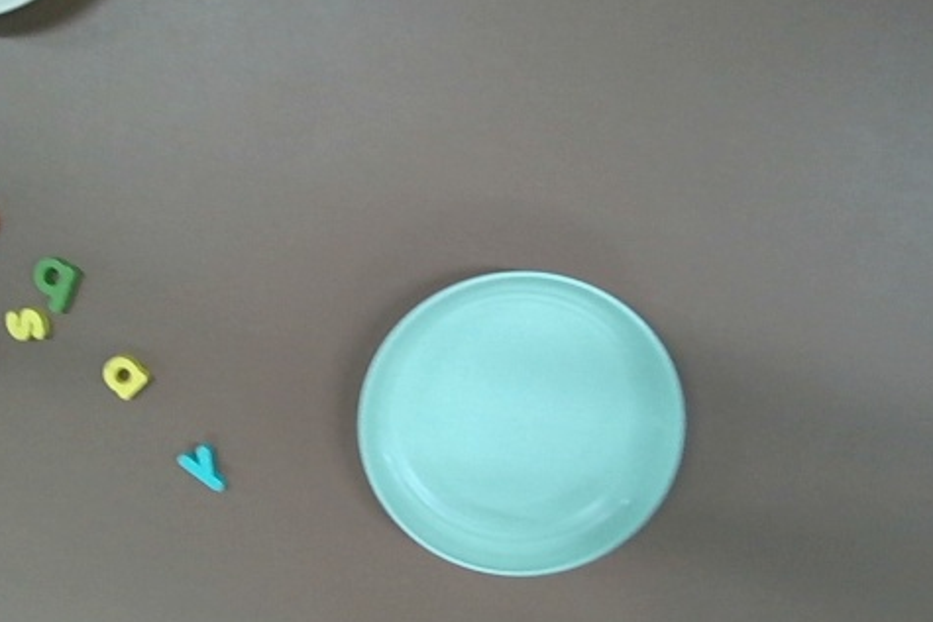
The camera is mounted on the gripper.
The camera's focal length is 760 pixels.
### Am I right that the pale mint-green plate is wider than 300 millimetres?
no

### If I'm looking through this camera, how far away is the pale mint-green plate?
488 millimetres

